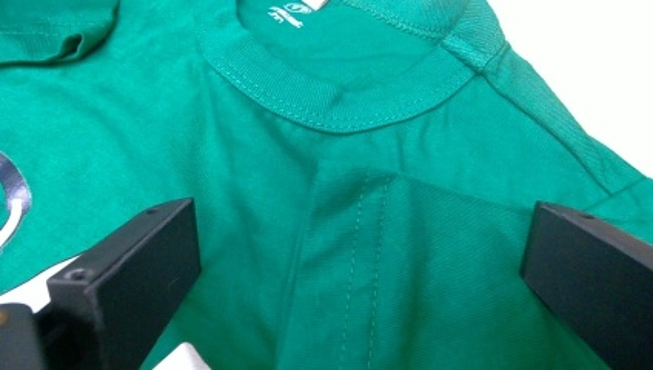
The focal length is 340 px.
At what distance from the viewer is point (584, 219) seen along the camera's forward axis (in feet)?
0.236

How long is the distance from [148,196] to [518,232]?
100mm

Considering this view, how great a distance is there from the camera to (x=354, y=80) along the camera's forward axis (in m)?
0.120

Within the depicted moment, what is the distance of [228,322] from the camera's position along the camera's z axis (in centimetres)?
7.9

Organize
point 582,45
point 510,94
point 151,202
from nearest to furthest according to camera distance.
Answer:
point 151,202
point 510,94
point 582,45

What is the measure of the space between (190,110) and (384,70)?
0.227ft

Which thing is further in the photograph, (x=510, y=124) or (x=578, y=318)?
(x=510, y=124)

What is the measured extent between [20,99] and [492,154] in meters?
0.149

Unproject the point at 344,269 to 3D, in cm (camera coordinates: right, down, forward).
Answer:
(0.5, 2.1, 8.4)

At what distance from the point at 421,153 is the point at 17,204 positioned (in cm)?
11.2

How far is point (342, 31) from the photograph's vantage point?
13.5 cm

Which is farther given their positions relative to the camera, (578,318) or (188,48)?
(188,48)

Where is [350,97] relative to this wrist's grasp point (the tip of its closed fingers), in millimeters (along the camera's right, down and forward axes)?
(-1, -36, 0)

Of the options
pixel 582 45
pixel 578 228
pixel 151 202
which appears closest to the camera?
pixel 578 228

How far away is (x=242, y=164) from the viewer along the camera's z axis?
0.096 metres

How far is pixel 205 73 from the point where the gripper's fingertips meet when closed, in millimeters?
68

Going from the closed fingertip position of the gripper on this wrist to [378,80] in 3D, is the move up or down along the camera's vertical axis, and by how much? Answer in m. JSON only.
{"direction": "up", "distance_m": 0.044}

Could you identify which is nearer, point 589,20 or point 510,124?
point 510,124

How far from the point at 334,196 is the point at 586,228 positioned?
5.6 cm

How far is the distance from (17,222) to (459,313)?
0.376 feet

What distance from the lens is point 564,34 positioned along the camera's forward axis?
143 mm

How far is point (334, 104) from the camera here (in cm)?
10.9

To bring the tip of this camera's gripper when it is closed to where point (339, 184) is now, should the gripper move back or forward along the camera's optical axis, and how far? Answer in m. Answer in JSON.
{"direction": "back", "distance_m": 0.020}

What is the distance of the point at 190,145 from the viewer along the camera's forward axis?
98 mm

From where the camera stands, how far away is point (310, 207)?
0.091m

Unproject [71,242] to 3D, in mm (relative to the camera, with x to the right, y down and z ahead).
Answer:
(-65, 15, 84)

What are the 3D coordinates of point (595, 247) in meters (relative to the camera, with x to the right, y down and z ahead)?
(0.053, 0.012, 0.065)
